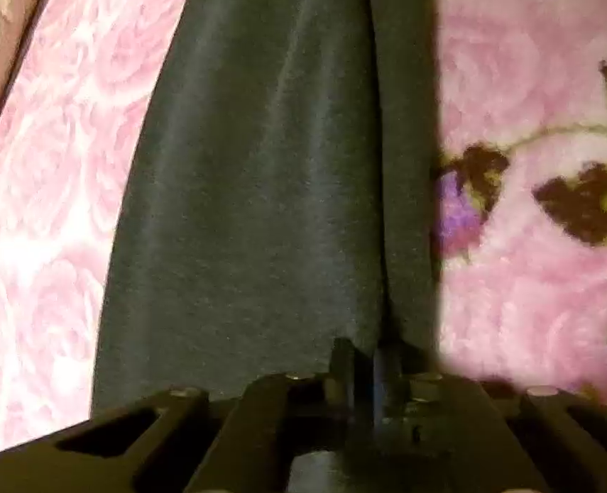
Who is nearer to the camera, the point at (12, 435) or the point at (140, 164)?
the point at (140, 164)

distance camera the point at (578, 93)
15.6 cm

depth from camera for the point at (244, 335)
19.6 cm

Say how far the point at (12, 435) is from the point at (292, 163).
29.2 cm

Which has more distance from the camera: the point at (175, 229) or the point at (544, 242)?
the point at (175, 229)

How far does the camera sit from the point at (292, 163)?
20.0 cm

Give the 3D distance separating the point at (175, 229) and the point at (140, 164).
5.4 cm

